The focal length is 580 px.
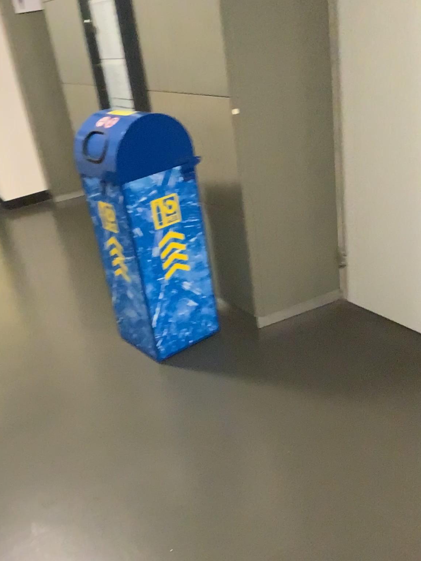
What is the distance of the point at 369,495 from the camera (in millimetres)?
1806

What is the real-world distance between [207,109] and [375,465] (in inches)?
64.6

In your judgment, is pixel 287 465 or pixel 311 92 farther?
pixel 311 92

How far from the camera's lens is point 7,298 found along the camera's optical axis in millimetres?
3601

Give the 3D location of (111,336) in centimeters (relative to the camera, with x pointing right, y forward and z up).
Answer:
(-50, 297, -29)

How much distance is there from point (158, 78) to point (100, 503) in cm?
199

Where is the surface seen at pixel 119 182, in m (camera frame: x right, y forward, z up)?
(-0.36, 2.34, 0.39)

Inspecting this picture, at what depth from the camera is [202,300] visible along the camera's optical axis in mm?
2718

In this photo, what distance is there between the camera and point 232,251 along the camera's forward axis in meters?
2.74

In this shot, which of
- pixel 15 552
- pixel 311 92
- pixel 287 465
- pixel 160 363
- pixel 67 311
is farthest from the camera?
pixel 67 311

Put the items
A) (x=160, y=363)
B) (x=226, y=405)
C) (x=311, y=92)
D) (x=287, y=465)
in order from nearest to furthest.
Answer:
(x=287, y=465) → (x=226, y=405) → (x=311, y=92) → (x=160, y=363)

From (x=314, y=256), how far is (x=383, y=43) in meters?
0.99

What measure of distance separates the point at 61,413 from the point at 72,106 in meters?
2.50

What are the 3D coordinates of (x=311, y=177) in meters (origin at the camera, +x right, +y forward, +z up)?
(0.46, 2.63, 0.46)

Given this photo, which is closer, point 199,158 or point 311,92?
point 311,92

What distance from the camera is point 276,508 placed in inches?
71.1

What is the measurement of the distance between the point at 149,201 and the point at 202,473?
1.10m

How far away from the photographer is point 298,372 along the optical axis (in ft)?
8.13

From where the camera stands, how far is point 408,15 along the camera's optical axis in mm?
2112

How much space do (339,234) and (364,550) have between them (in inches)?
60.4

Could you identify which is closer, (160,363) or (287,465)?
(287,465)

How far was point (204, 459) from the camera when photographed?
2.06 m

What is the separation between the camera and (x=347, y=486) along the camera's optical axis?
1.85 metres
